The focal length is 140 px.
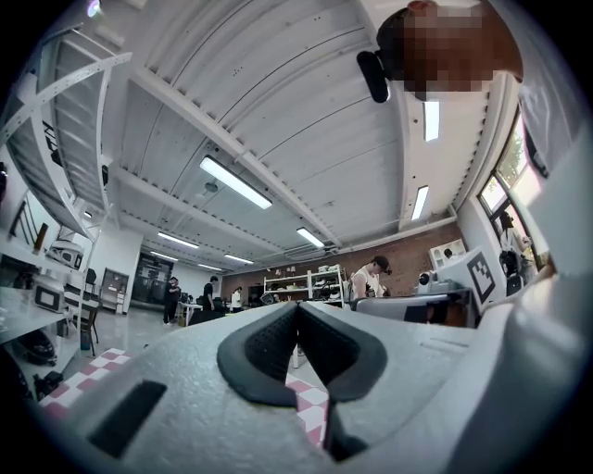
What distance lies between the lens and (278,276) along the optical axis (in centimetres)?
483.2

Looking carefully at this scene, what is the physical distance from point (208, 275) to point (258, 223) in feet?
12.386

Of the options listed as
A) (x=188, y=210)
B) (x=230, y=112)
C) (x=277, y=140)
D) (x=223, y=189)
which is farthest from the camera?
(x=188, y=210)

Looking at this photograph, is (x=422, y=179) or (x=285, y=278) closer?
(x=422, y=179)

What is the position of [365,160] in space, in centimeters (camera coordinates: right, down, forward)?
(107.7, -117.3, 193.4)

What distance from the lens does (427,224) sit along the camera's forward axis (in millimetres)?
3354

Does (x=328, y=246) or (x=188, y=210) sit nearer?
(x=188, y=210)

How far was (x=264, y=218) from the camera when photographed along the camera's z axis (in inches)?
130.27

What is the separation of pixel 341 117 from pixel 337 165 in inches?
29.63

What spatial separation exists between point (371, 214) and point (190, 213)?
4.280 m

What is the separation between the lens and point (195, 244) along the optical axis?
3652mm

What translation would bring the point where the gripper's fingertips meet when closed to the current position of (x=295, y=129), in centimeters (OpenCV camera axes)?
(-3.4, -138.6, 140.9)

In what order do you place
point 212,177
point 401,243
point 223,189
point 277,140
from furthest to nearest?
point 401,243
point 223,189
point 212,177
point 277,140

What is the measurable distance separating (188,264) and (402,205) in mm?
7308

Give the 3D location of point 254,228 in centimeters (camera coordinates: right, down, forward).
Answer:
(-115.6, -17.7, 368.6)

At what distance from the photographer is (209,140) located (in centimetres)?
150.7

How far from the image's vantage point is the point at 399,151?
5.478ft

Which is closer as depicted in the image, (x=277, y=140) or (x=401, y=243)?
(x=277, y=140)

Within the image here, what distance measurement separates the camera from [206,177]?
81.45 inches

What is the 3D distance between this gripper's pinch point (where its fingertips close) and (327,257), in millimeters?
4924

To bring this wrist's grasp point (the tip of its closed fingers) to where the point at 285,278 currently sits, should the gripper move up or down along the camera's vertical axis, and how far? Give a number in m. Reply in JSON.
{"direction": "down", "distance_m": 1.449}

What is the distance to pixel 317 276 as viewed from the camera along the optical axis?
454.9 cm

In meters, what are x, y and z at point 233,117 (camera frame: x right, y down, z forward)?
(-0.771, -1.419, 1.302)

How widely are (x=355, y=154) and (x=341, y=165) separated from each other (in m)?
0.278

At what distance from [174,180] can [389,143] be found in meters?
3.658

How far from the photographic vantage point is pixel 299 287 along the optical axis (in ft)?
15.113

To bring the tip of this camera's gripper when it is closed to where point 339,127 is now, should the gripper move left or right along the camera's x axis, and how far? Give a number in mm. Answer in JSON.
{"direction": "right", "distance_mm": 533}
